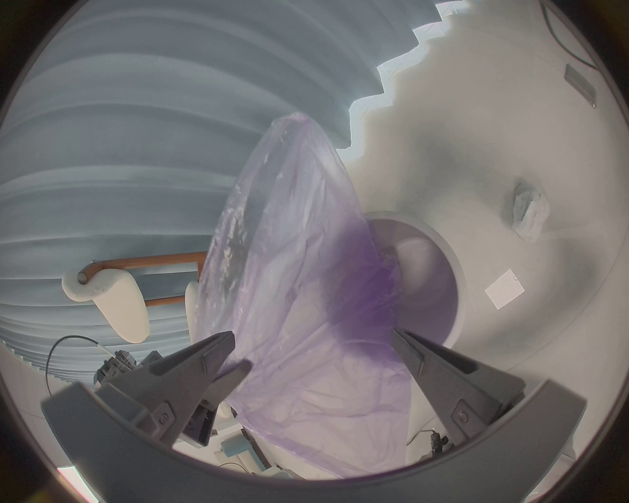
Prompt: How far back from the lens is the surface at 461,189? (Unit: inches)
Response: 10.9 in.

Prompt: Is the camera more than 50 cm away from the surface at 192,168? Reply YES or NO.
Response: NO.

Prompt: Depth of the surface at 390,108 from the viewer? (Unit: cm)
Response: 35.8 cm.

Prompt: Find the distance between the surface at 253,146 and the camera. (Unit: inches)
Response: 14.4 in.

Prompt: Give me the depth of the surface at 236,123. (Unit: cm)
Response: 31.7 cm.

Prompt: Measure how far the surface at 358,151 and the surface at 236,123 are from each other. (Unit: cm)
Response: 34.5 cm.

